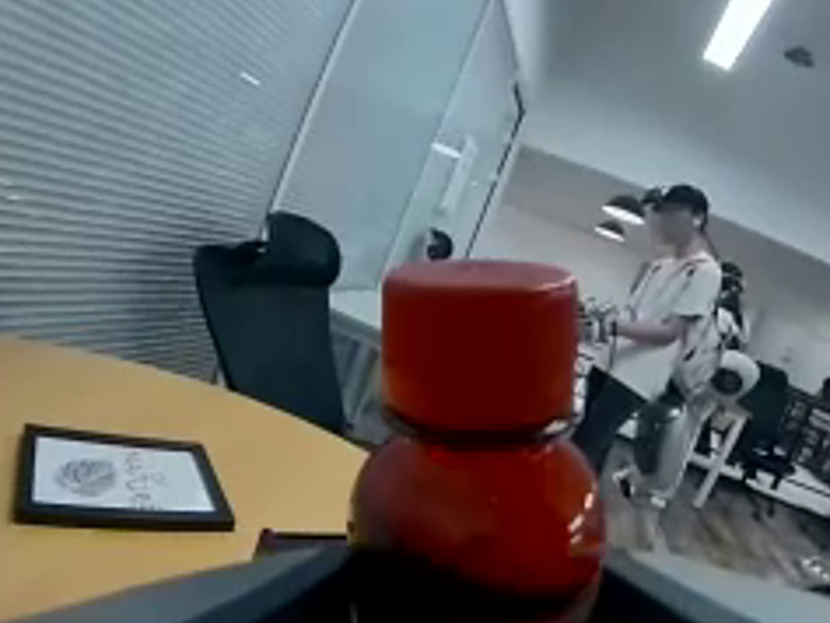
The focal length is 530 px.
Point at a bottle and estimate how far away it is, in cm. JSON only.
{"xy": [478, 526], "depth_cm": 7.1}
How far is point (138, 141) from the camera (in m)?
0.906
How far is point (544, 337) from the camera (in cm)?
7.2
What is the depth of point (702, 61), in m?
3.758
